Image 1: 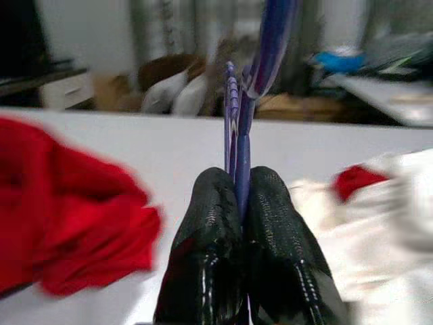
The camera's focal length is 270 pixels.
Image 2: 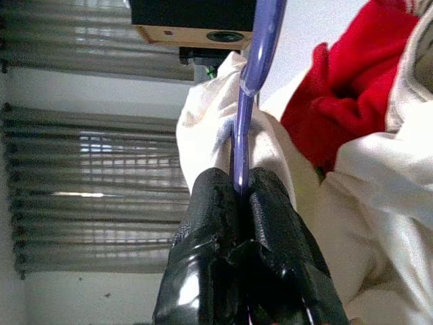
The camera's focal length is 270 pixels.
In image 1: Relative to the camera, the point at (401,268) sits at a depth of 228 millimetres.
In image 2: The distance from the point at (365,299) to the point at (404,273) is 30 millimetres.
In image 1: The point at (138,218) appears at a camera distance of 299 millimetres.
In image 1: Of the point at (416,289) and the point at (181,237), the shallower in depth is the point at (181,237).
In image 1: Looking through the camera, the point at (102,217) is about 268 millimetres away.
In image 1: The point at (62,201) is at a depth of 257 millimetres.
